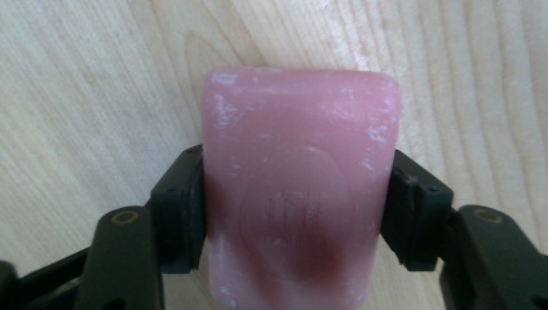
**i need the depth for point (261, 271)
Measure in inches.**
3in

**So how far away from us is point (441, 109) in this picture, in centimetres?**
9cm

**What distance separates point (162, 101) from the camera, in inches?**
4in

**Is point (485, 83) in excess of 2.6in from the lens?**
Yes

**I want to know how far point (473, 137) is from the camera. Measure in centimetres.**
10cm

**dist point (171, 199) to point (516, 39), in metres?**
0.11m

